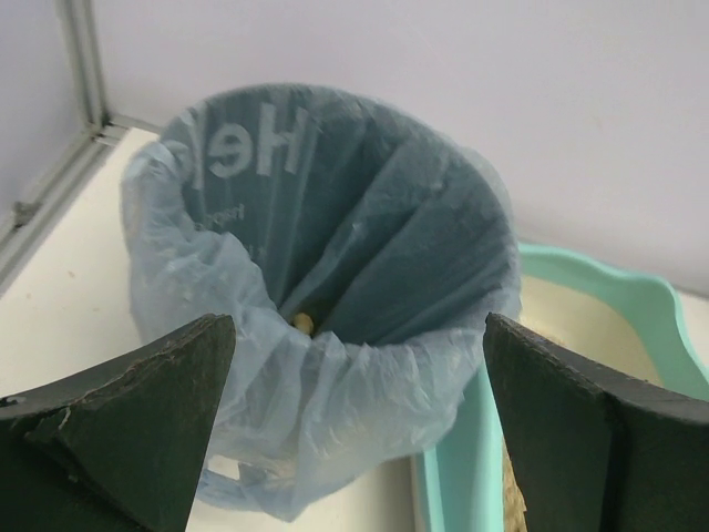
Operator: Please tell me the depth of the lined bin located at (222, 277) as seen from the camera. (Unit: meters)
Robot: The lined bin located at (222, 277) sits about 0.203m away.
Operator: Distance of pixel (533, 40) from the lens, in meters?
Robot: 0.534m, roughly.
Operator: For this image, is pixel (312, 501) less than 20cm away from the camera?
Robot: nope
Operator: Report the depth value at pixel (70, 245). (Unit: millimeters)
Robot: Looks like 501mm.
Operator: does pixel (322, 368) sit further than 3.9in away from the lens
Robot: yep
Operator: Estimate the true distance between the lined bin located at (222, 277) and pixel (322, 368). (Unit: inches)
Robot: ~2.5in
